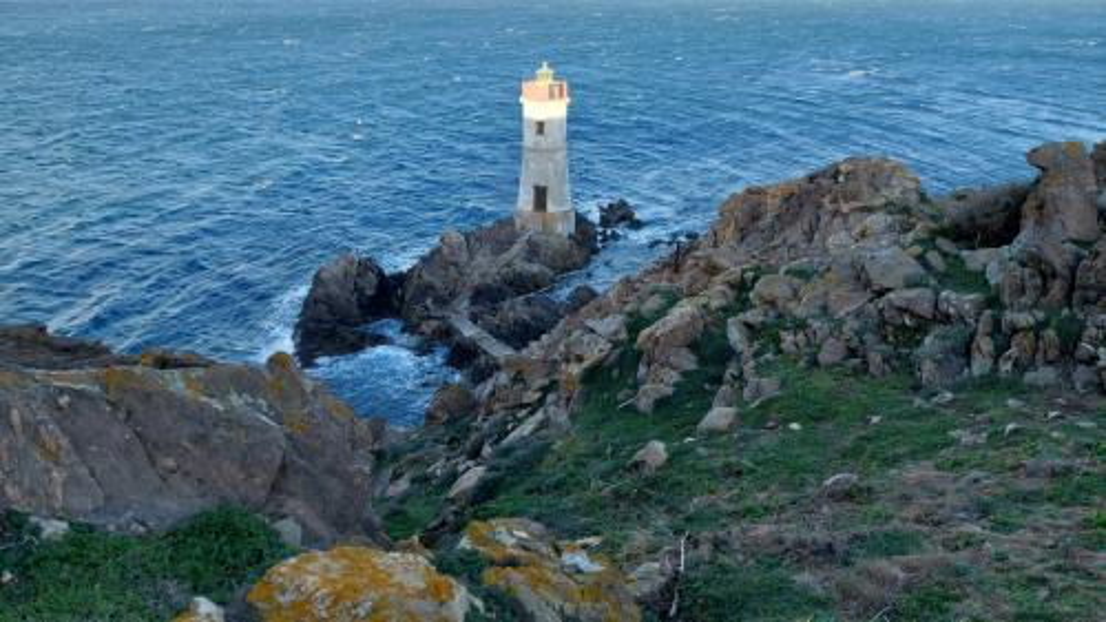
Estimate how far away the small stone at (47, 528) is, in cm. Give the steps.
Endpoints: (34, 525), (69, 528)
Actual size ≈ 36.6 cm
Size in pixels = √((69 - 34)² + (528 - 525)²) = 35 px
Focal length ≈ 1020 px
Distance = focal length · actual size / size in pixels = 1020 · 36.6 / 35 = 1066.6 cm
